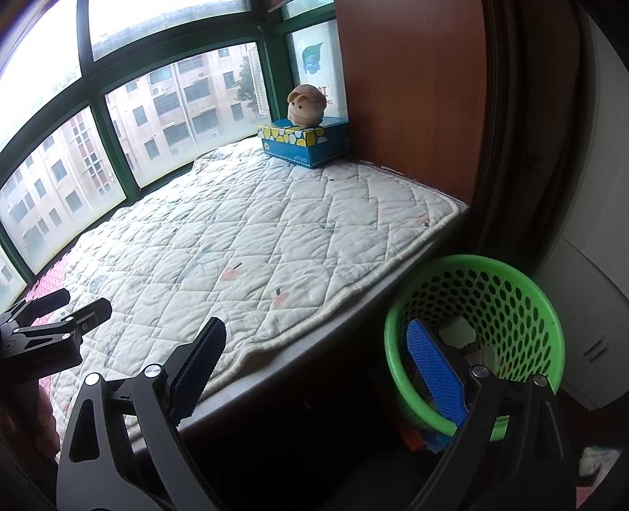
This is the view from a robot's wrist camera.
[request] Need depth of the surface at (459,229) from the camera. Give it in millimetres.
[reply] 358
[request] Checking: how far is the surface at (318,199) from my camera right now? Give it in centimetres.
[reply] 42.1
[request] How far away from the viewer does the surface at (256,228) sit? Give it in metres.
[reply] 0.385
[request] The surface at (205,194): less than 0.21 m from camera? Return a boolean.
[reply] false
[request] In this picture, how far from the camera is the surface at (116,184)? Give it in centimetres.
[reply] 58.9
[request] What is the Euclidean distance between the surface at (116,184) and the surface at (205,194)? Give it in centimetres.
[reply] 42.3
